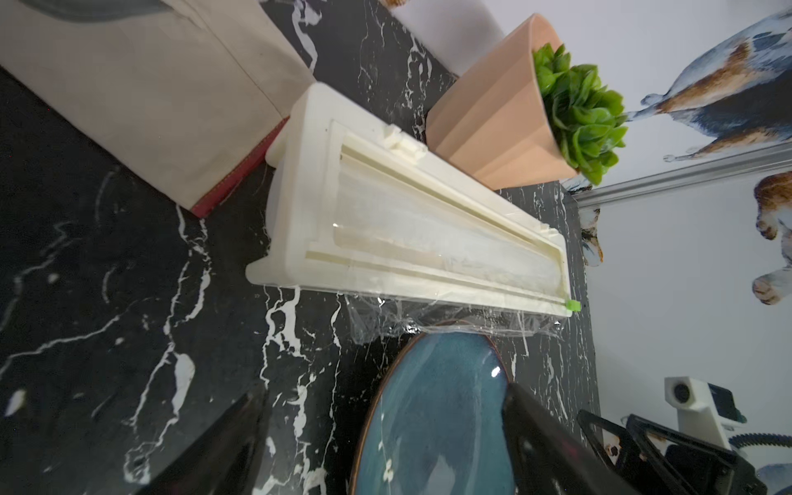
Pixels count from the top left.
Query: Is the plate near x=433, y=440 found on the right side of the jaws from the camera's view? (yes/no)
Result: yes
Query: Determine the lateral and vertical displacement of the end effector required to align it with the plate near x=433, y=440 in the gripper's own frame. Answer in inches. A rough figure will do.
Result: The gripper should go 2 in right and 6 in down.
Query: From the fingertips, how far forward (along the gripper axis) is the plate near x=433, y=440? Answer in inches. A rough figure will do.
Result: Roughly 3 in ahead of the tips.
